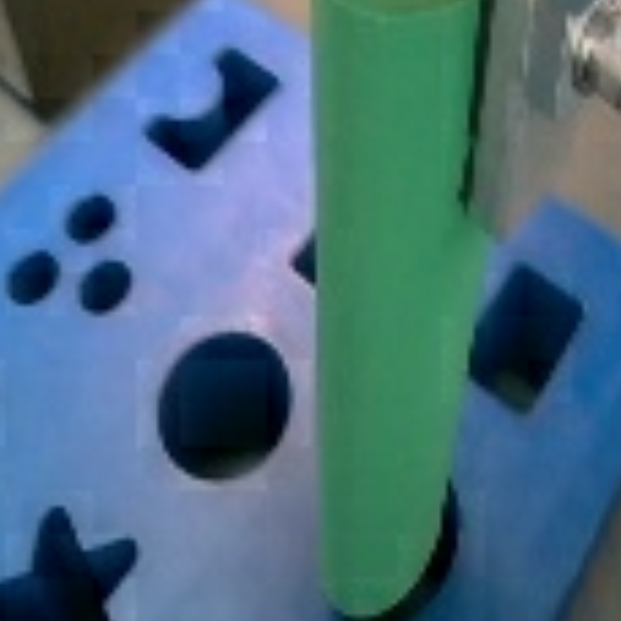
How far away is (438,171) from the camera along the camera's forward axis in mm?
133

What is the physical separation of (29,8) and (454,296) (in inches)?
11.61

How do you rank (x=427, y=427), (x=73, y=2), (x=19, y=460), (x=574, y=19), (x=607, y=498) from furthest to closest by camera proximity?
(x=73, y=2), (x=19, y=460), (x=607, y=498), (x=427, y=427), (x=574, y=19)

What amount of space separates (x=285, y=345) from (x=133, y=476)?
0.190 ft

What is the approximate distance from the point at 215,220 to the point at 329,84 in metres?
0.19

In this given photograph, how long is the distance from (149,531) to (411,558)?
0.09 metres

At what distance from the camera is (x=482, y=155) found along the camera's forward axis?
128 mm

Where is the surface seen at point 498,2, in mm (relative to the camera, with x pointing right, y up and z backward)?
(26, 31, -114)

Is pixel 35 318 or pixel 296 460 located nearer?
pixel 296 460

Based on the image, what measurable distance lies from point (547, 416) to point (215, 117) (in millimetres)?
163

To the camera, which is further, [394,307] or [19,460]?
[19,460]

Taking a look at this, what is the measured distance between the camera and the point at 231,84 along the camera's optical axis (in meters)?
0.37

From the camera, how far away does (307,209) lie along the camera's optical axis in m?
0.32

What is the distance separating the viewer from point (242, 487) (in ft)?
0.87

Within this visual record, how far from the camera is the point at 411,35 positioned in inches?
4.57

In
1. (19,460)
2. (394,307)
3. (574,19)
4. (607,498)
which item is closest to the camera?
(574,19)

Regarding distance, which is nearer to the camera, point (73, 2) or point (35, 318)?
point (35, 318)

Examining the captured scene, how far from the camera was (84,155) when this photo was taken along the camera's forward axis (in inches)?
13.27

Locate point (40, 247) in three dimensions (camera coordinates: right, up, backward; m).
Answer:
(-0.096, 0.017, -0.316)

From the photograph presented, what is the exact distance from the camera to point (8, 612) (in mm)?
262

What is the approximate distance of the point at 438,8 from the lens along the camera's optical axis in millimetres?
114

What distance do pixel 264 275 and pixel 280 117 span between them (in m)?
0.06

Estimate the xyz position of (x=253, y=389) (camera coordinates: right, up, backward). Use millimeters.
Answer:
(-20, -21, -307)
